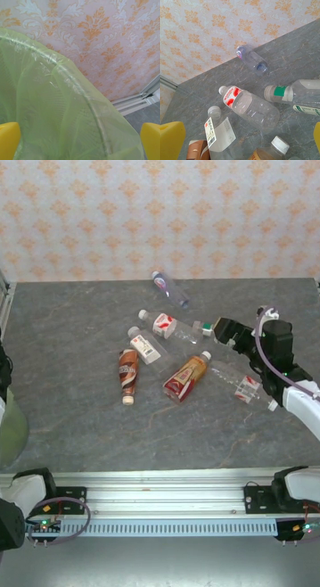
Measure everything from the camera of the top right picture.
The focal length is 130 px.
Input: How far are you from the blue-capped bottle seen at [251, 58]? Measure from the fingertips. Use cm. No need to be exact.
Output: 33 centimeters
